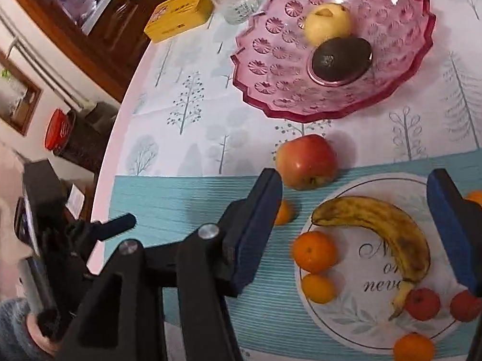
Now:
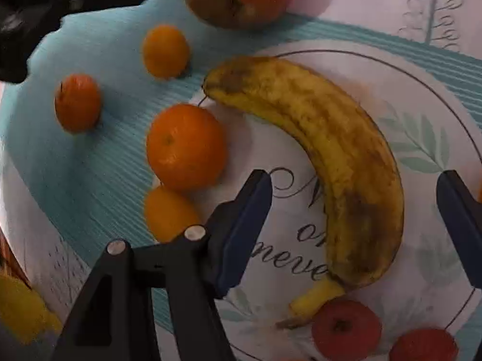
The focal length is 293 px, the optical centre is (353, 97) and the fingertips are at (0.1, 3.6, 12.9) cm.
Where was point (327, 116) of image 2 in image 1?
[377, 213]
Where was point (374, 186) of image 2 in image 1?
[408, 233]
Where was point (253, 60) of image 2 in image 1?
[333, 201]
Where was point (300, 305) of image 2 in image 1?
[397, 300]
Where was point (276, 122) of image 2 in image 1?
[356, 224]
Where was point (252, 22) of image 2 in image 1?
[324, 184]
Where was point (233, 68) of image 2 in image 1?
[326, 208]
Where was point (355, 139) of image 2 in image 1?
[393, 217]
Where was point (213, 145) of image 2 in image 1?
[331, 244]
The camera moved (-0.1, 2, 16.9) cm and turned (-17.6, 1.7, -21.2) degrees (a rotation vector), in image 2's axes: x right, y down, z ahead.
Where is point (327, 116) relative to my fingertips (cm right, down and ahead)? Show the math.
Same point in image 1: (377, 213)
Lens distortion: too large to triangulate
Depth ~ 12.5 cm
Right of the camera = (x - centre x) * depth / focal length = (327 - 353) * 12.5 / 293 = -1.1 cm
Down from the camera = (y - centre y) * depth / focal length = (116 - 97) * 12.5 / 293 = 0.8 cm
Offset = (right, down, depth) - fingertips = (-1.1, 0.8, 12.5) - (0.1, 3.6, 12.9) = (-1.2, -2.8, -0.4) cm
If I closed now, would that point be between the fingertips? no
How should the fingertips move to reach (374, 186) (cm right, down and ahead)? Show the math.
Same point in image 1: (408, 233)
Lens distortion: too large to triangulate
Depth ~ 11.7 cm
Right of the camera ~ 0.8 cm
Down from the camera ~ 3.7 cm
Offset = (right, down, depth) - fingertips = (0.8, 3.7, 11.7) - (0.1, 3.6, 12.9) = (0.7, 0.1, -1.2) cm
If I closed now, would that point be between the fingertips? yes
